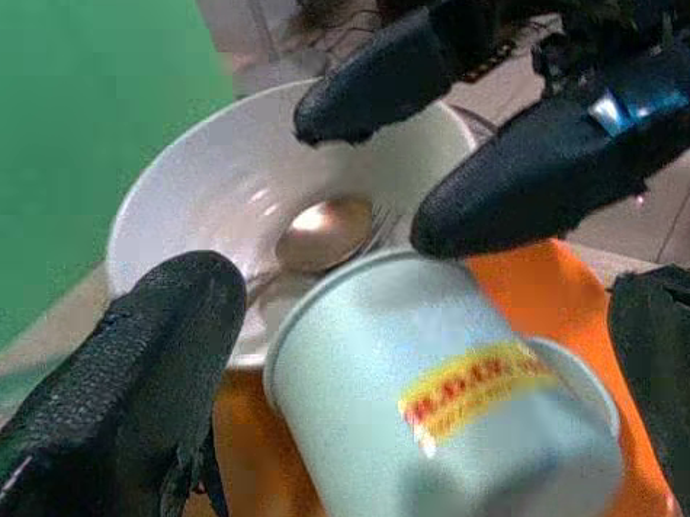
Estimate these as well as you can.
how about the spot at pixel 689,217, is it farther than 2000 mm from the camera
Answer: No
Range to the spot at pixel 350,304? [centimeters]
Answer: About 18.3 cm from the camera.
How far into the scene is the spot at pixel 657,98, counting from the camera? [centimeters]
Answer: 11.4 cm.
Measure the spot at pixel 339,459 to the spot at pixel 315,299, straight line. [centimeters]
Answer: My estimate is 5.3 cm.
